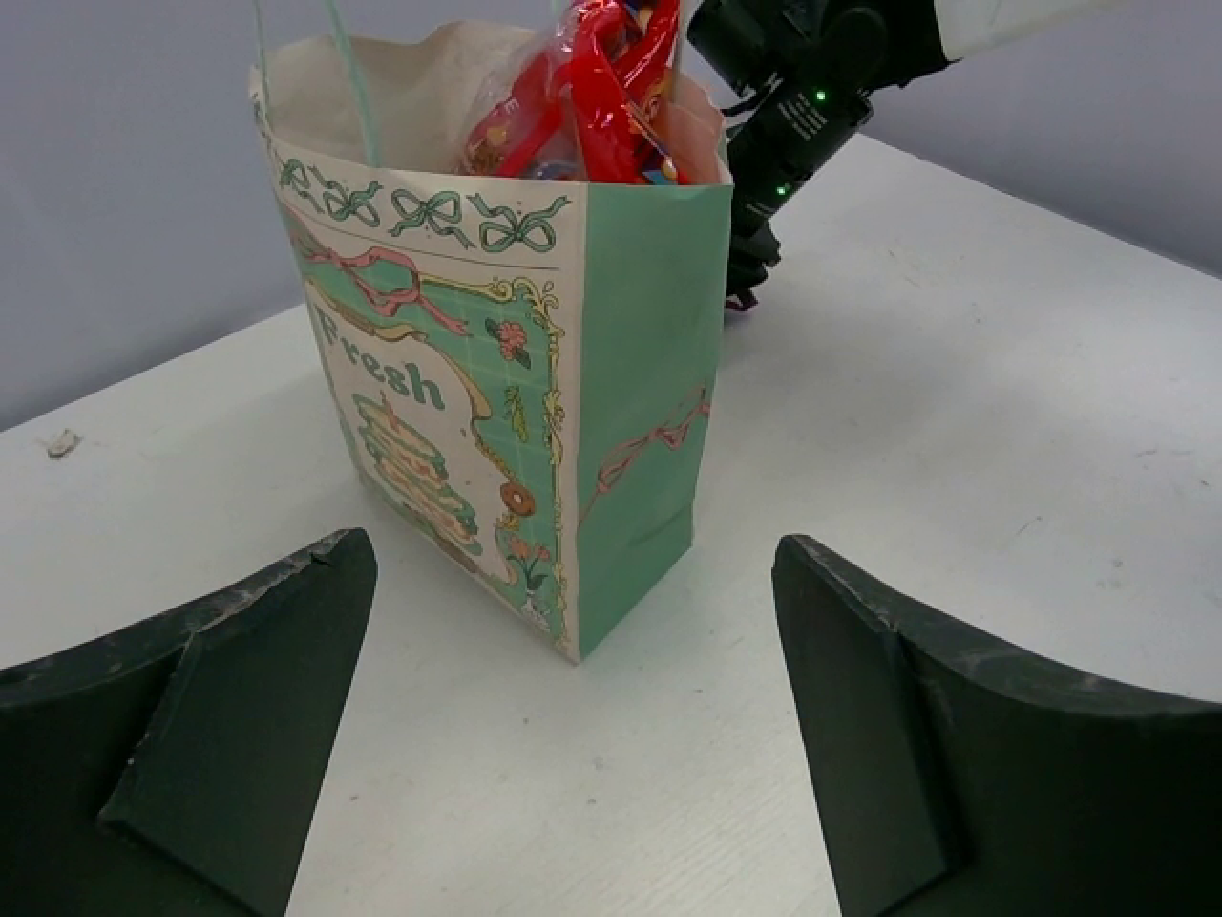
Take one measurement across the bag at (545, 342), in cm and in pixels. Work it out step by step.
Actual size ~ 19.3 cm
Opposite edges: (316, 331), (718, 351)
Apparent size = sqrt((718 - 316)**2 + (351 - 331)**2) = 402 px
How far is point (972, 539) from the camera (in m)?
0.46
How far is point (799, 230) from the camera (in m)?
0.70
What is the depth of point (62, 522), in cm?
51.9
